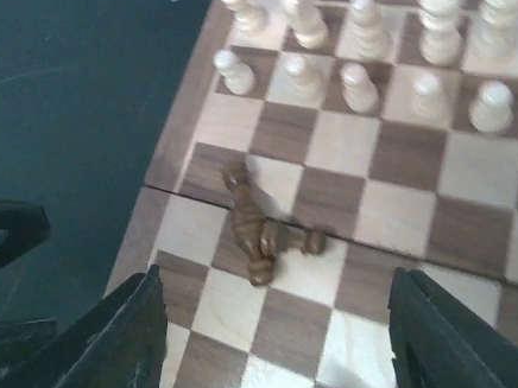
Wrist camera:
from the fingertips, is the chequered wooden chessboard at <257, 352> under 0.06 metres away no
